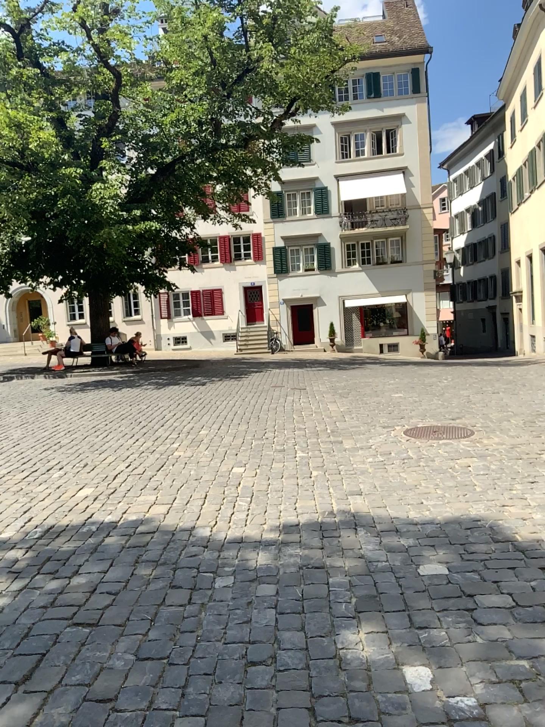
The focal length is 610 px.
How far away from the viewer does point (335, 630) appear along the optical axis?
2.87 m

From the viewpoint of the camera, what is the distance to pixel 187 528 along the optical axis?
4.32 m

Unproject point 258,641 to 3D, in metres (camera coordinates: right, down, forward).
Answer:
(-0.07, 1.29, 2.79)

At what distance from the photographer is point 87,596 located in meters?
3.35

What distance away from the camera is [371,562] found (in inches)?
141

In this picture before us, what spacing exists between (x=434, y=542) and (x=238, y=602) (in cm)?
136

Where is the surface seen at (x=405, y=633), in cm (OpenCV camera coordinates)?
(61, 126, 282)

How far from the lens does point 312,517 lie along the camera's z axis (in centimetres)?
439

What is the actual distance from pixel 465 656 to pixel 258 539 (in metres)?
1.69

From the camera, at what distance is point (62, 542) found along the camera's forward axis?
165 inches

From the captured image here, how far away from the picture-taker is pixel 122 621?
3.04 metres

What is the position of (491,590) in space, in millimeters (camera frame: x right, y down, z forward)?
(1127, 1188, 3150)

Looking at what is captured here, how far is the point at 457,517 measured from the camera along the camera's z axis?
4199 millimetres

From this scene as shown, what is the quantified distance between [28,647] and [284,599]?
1253 mm

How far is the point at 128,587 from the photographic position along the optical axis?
11.2ft
